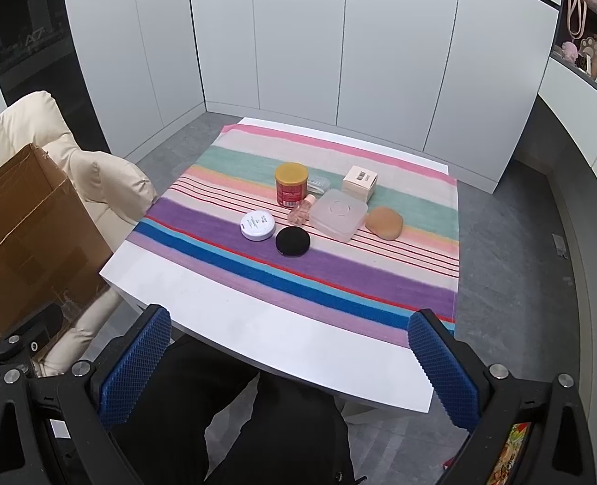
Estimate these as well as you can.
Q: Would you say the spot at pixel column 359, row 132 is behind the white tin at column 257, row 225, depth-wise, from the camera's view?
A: yes
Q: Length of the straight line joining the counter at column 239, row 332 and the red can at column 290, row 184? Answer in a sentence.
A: The counter at column 239, row 332 and the red can at column 290, row 184 are 24.1 cm apart.
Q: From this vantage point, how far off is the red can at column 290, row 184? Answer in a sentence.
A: The distance between the lens and the red can at column 290, row 184 is 44.9 cm.
